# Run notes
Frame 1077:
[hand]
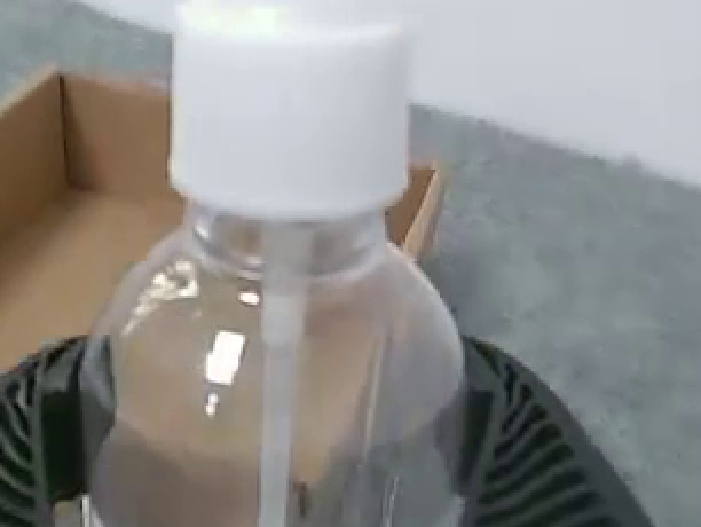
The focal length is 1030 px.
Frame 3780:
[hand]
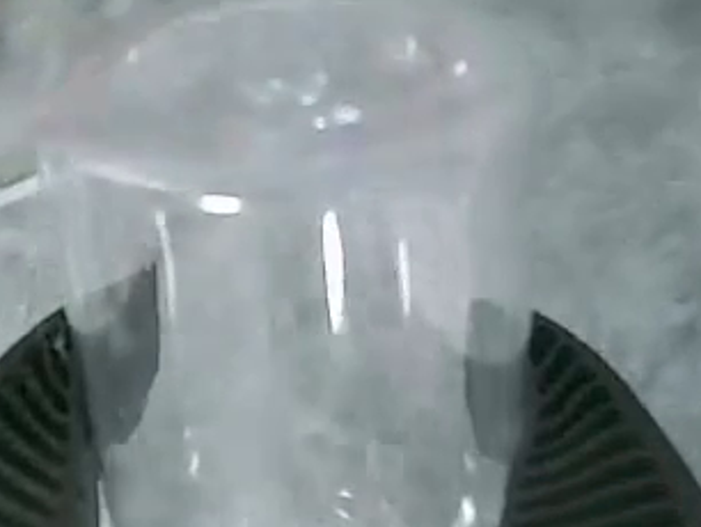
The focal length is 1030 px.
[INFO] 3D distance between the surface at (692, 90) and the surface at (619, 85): 1.5 centimeters.
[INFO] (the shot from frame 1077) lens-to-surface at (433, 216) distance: 34.2 centimeters.
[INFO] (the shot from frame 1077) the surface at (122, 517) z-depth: 10.6 centimeters.
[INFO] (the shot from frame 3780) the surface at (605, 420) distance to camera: 11.1 centimeters.
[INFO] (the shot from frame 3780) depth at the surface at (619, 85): 21.7 centimeters.
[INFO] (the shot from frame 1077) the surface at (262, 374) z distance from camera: 10.1 centimeters.
